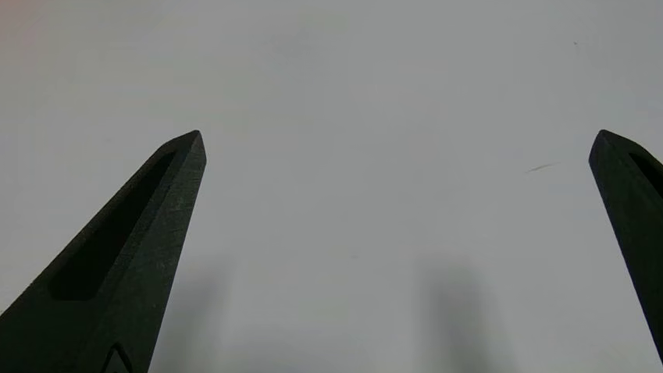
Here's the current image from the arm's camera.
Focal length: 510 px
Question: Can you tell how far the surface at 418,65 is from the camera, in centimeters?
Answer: I'd estimate 32.1 centimeters.

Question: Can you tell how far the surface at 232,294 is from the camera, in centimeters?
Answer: I'd estimate 20.3 centimeters.

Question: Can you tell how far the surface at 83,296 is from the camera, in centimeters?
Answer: I'd estimate 8.6 centimeters.

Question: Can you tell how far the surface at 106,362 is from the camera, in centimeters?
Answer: I'd estimate 7.8 centimeters.

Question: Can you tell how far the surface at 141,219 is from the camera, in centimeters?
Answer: I'd estimate 9.7 centimeters.

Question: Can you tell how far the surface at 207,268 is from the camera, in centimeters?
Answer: I'd estimate 21.2 centimeters.

